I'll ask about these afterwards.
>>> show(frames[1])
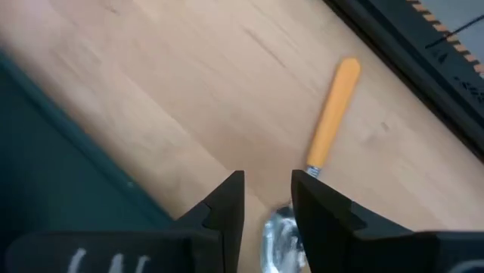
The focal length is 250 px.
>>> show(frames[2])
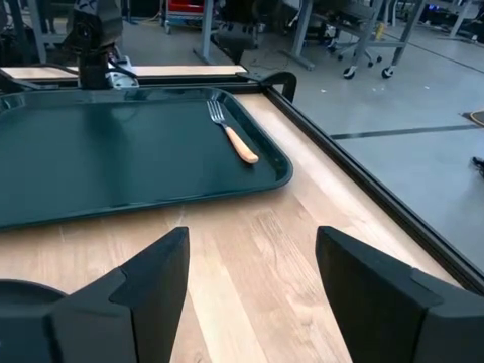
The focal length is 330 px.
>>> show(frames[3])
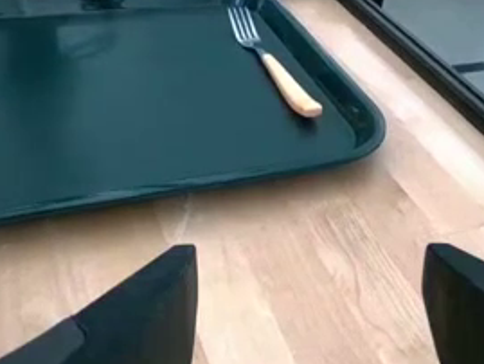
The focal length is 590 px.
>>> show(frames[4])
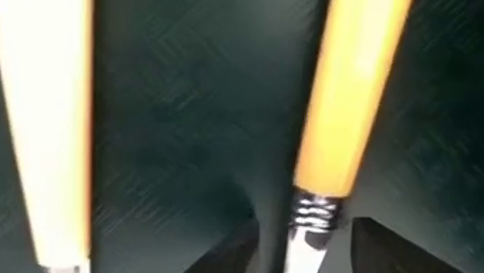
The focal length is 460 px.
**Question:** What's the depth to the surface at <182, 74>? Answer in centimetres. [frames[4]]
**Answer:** 9.9 centimeters

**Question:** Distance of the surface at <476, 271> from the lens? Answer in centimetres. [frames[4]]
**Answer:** 12.1 centimeters

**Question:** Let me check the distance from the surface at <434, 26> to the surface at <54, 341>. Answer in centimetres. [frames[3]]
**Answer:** 297.6 centimeters

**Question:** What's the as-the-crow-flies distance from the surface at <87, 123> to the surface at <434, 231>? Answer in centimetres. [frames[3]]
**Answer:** 27.7 centimeters

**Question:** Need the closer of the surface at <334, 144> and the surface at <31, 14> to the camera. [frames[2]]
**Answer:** The surface at <334, 144>

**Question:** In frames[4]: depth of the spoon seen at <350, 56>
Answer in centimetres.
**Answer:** 8.6 centimeters

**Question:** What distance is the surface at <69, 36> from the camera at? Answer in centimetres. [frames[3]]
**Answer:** 56.7 centimeters

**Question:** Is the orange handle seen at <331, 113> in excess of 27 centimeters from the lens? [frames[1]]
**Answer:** No

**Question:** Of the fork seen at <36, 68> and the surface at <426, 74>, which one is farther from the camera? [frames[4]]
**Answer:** The surface at <426, 74>

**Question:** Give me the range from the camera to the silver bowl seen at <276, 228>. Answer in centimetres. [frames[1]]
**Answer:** 20.2 centimeters

